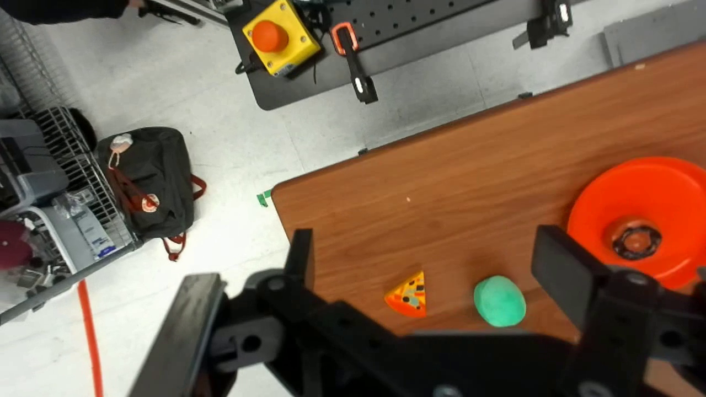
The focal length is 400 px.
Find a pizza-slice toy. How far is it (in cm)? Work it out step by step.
Location: (405, 299)
Edge pixels: (385, 295), (425, 294)
Apparent size = √((425 - 385)² + (295 - 294)²) = 40 px
Physical size ≈ 5.9 cm
Depth = focal length × physical size / apparent size = 400 × 5.9 / 40 = 59.0 cm
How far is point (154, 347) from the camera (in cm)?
8.9
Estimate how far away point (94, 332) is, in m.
1.700
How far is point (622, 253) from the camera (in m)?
0.514
